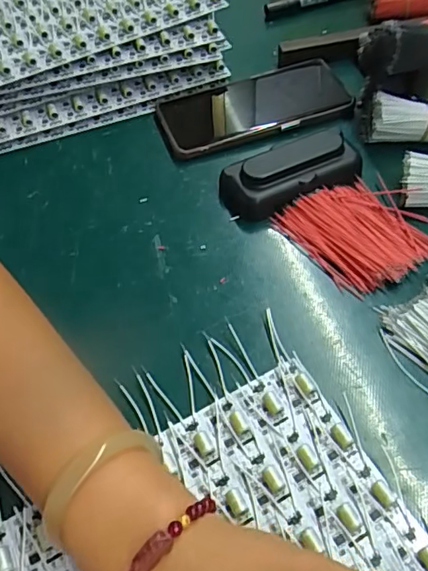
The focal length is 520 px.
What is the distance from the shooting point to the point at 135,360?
0.32 metres

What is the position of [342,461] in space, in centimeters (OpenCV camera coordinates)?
(7.0, 9.5, 28.2)

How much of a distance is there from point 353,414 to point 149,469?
0.416ft

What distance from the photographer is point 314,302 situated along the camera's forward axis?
343 millimetres

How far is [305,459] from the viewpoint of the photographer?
280 millimetres

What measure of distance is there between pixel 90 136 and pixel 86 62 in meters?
0.06

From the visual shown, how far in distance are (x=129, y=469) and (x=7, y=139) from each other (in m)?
0.33

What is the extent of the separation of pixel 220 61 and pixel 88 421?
0.36m

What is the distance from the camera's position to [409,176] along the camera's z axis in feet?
1.19

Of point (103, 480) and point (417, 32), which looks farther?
point (417, 32)

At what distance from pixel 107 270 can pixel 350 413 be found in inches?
7.48

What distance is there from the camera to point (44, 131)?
1.496 ft

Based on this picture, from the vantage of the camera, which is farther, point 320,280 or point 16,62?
point 16,62

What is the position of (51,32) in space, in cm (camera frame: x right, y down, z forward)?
(-14.5, -22.7, 46.6)

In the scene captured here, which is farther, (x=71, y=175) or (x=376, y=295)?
(x=71, y=175)

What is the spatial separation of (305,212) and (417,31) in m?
0.15

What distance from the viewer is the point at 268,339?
33.0 cm

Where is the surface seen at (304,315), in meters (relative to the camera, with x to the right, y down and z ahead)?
(0.059, 0.019, 0.337)

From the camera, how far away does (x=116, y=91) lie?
1.525ft

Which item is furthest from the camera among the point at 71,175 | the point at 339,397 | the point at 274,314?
the point at 71,175

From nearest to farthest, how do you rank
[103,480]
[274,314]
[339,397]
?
[103,480] → [339,397] → [274,314]

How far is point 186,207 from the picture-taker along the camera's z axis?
1.321ft

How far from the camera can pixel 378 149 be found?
42.2 centimetres
